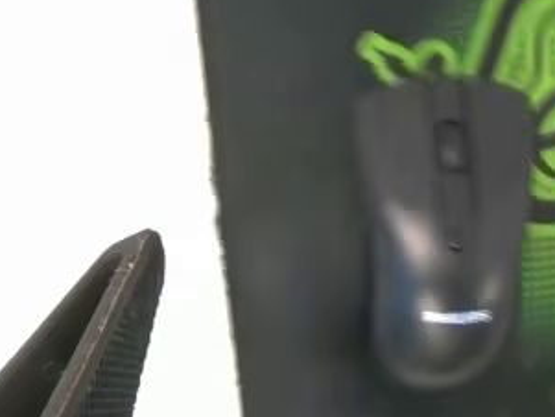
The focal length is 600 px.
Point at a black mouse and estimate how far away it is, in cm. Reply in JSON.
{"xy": [445, 130], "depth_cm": 19.1}
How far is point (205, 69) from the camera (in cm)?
20.3
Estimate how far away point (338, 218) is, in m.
0.215
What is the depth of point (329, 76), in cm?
20.5
